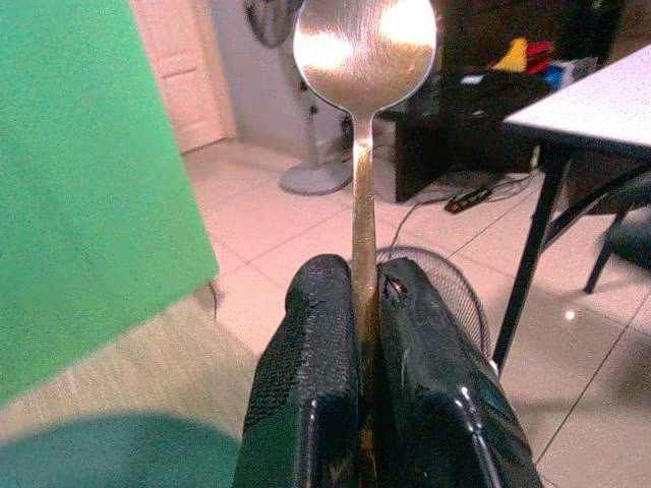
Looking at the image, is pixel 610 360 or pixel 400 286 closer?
pixel 400 286

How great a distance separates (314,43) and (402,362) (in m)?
0.10

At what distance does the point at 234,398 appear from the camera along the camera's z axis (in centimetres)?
24.4

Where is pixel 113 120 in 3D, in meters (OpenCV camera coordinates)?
(-0.122, -0.070, 0.233)

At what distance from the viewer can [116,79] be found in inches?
8.90

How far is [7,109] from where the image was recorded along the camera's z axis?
19.8 cm

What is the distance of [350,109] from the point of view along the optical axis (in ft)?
0.40

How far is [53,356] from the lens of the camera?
0.26 m

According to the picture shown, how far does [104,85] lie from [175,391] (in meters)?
0.18

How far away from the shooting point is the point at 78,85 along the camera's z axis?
21.4 cm

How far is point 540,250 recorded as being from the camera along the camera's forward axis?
66.7 centimetres

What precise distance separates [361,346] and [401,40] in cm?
9.3

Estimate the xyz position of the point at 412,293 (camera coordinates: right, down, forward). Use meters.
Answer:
(0.015, 0.009, 0.077)

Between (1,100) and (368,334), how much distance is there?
21.5cm

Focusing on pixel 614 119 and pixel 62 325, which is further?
pixel 614 119

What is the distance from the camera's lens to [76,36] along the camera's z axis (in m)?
0.21

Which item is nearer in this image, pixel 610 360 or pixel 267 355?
pixel 267 355

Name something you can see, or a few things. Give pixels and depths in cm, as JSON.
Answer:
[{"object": "metal spoon", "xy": [362, 61], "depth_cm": 12.3}]
